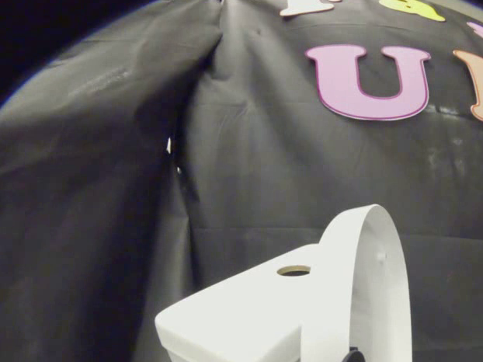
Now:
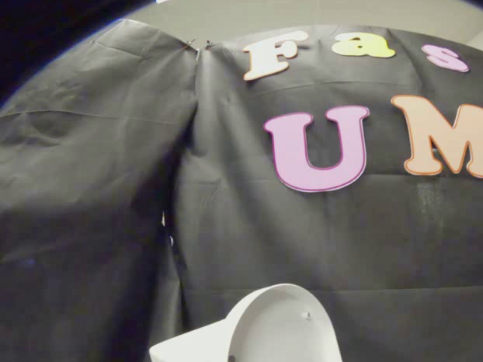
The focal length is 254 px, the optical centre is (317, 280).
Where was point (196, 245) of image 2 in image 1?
[211, 173]
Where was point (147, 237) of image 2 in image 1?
[148, 161]
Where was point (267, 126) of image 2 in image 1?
[310, 53]
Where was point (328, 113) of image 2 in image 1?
[384, 50]
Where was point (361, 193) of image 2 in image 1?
[420, 130]
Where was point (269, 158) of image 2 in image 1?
[310, 83]
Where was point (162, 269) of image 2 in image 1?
[166, 203]
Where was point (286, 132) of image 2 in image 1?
[334, 60]
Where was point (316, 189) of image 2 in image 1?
[369, 117]
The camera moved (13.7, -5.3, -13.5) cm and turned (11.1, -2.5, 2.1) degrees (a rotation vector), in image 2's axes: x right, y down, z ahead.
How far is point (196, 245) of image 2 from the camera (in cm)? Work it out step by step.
In image 1: (211, 173)
Lens distortion: too large to triangulate
Estimated depth ~ 73.2 cm
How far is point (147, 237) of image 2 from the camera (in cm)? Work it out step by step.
In image 1: (148, 161)
Lens distortion: too large to triangulate
Estimated depth ~ 59.5 cm
